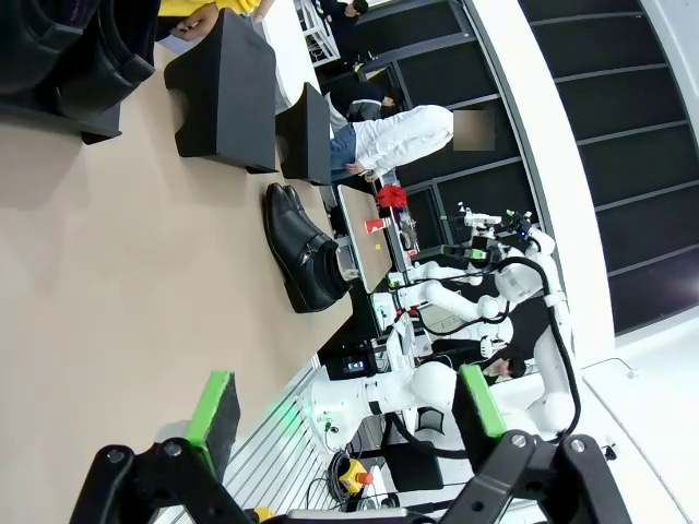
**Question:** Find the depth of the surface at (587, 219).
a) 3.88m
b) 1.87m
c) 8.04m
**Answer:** a)

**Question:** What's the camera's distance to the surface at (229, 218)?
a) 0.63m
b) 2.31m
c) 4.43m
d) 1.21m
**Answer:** a)

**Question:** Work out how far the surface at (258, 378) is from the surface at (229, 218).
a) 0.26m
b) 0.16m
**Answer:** a)

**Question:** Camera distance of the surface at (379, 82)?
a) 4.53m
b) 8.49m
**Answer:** a)

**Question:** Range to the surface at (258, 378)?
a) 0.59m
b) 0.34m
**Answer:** a)

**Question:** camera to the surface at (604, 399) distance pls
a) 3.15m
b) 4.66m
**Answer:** a)

